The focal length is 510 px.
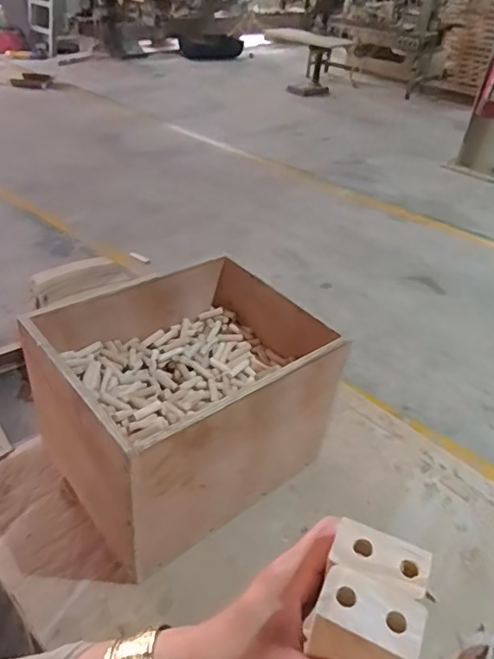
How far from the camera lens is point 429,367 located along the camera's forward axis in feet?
7.917

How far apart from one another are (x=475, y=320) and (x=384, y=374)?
0.680m

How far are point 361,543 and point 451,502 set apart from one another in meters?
0.560

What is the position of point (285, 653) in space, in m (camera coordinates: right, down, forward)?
(0.020, 0.169, 0.263)

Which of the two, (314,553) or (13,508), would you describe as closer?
(314,553)

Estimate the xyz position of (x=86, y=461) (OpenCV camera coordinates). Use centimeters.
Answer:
(-19.8, 16.4, 62.6)

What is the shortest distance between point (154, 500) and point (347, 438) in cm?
38.4

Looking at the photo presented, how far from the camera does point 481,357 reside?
8.065ft

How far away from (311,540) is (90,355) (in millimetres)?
484

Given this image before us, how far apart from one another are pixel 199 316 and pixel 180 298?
0.056 metres

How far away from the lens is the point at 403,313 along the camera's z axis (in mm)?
2715

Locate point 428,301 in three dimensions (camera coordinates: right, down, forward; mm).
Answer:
(1003, -150, 2811)

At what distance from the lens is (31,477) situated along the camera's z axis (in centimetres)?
71.5

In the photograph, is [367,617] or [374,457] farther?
[374,457]

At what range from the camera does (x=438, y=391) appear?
231.9 centimetres

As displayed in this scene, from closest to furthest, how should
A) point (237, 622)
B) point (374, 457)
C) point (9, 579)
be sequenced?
point (237, 622)
point (9, 579)
point (374, 457)

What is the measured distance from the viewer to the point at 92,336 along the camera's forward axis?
0.701m

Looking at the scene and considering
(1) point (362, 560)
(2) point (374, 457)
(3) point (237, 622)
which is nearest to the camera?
(1) point (362, 560)

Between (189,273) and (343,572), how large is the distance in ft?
1.837

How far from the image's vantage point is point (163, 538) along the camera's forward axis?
592mm

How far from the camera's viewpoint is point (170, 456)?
506 mm

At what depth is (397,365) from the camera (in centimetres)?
242.7

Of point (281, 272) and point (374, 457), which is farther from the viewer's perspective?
point (281, 272)
